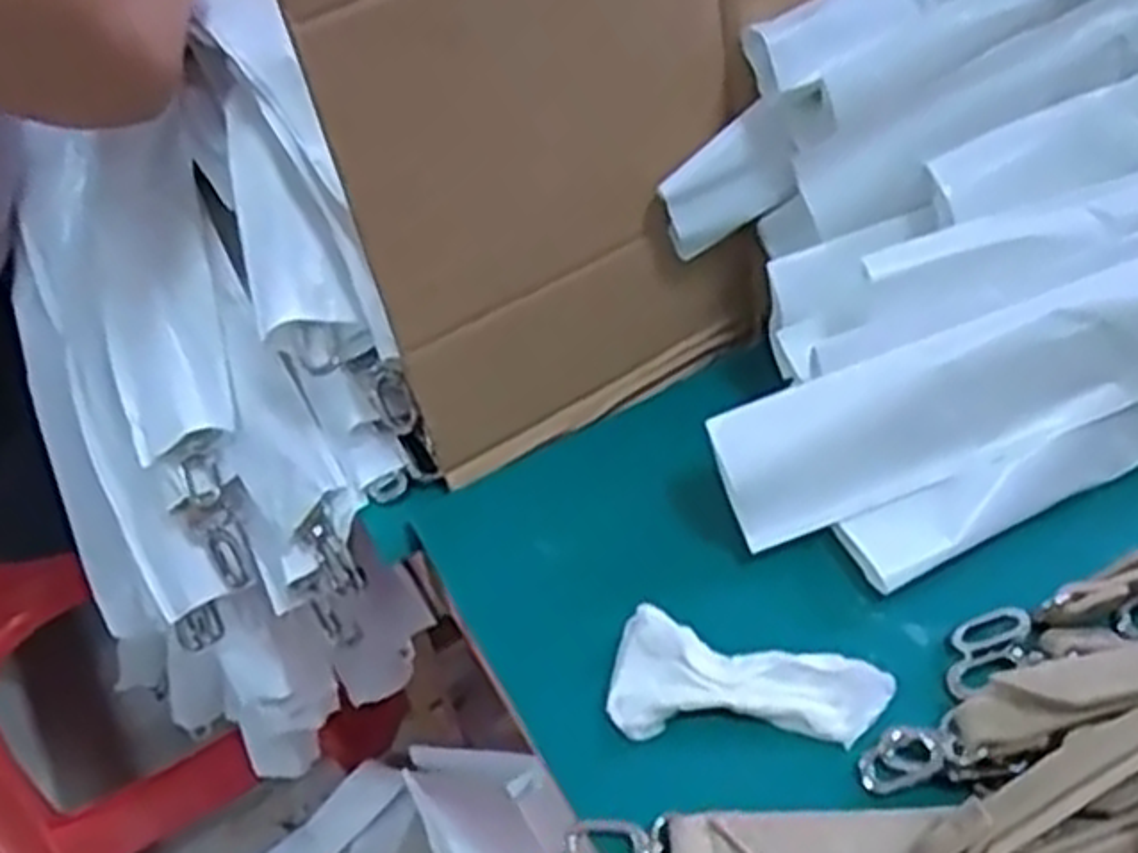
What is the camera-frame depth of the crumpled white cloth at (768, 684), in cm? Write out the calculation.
Edges: (616, 650), (877, 720)
Actual size across the view ≈ 9.7 cm
Apparent size = sqrt((877 - 616)^2 + (720 - 650)^2) = 270 px
Focal length ≈ 1180 px
Depth = focal length * actual size / apparent size = 1180 * 9.7 / 270 = 42.4 cm
